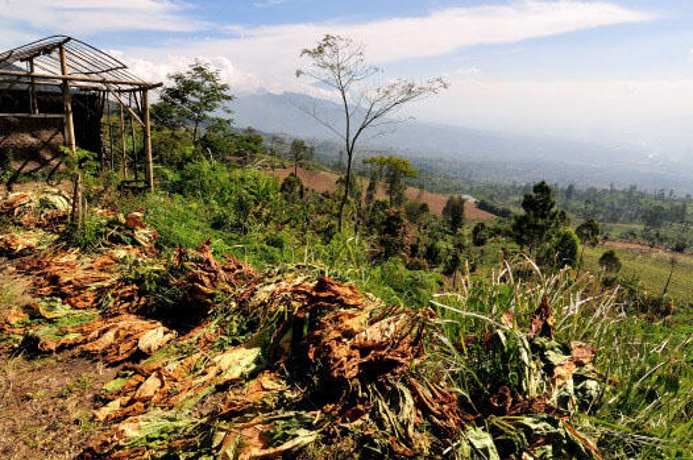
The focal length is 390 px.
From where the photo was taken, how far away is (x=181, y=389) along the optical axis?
2.72 meters

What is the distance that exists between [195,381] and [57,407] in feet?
3.16

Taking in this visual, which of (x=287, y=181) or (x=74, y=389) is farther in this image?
(x=287, y=181)

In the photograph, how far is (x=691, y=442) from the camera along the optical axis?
88.7 inches

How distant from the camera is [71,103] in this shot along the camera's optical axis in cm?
1055

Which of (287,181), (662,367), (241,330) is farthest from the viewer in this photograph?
(287,181)

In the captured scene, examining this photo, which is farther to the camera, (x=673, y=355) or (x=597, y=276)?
(x=597, y=276)

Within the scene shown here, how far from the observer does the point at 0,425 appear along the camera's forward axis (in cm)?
246

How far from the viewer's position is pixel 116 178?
876 centimetres

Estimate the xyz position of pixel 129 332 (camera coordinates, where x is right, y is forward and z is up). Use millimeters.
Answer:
(-1936, 3347, -910)

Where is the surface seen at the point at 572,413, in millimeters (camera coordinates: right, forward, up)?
(1251, 2303, -1020)

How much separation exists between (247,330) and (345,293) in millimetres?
1000

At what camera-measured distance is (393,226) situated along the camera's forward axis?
29.5m

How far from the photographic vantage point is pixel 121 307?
3.80 meters

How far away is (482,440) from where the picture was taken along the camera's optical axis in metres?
2.23

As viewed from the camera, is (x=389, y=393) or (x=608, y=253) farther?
(x=608, y=253)

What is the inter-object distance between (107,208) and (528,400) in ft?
22.8

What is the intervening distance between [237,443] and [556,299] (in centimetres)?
245

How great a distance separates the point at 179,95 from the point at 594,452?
2756 cm

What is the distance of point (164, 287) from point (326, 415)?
2.30 m

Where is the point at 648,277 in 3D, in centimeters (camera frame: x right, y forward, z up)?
(5199, 7113, -804)

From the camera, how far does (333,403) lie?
8.46ft

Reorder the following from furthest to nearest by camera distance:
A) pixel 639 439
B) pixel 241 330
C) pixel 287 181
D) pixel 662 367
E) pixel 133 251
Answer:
pixel 287 181
pixel 133 251
pixel 241 330
pixel 662 367
pixel 639 439
